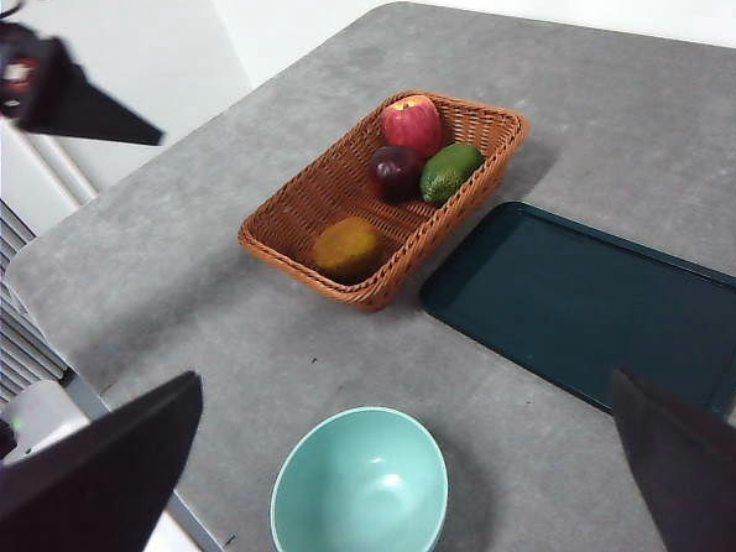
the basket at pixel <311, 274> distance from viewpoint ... 505 mm
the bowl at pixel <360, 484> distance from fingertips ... 328 mm
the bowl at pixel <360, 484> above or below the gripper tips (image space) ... Below
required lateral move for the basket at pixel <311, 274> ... Left
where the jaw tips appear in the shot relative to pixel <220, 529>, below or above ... Above
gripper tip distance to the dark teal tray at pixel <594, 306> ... 396 mm
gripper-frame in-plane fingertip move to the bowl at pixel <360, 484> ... 34 mm to the left; 239 mm down
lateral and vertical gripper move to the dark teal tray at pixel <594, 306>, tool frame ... 163 mm to the right; 146 mm down
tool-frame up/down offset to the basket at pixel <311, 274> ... 128 mm down
